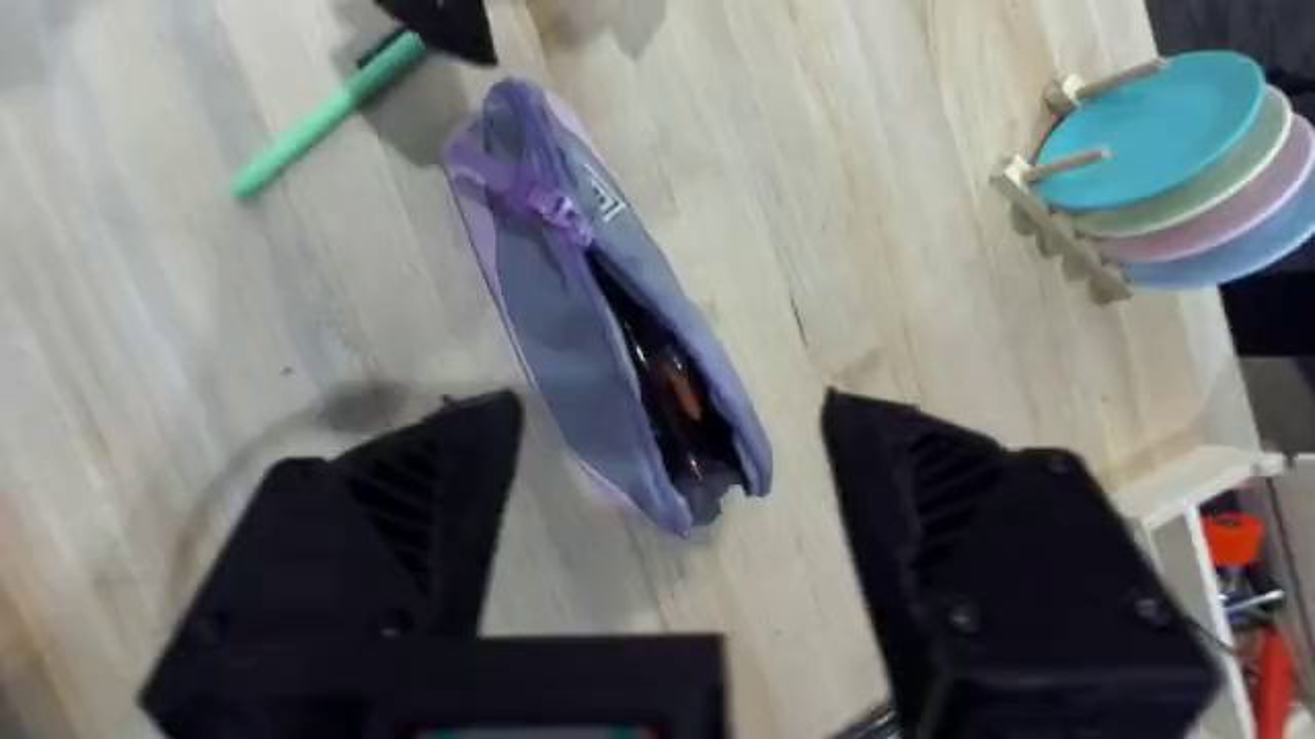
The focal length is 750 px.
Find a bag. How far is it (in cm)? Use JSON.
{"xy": [598, 331], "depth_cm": 30.4}
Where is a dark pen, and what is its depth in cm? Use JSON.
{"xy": [668, 391], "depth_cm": 37.3}
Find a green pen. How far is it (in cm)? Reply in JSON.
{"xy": [331, 120], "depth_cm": 35.4}
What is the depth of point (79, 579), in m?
0.332
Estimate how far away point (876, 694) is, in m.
0.450
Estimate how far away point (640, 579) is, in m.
0.407
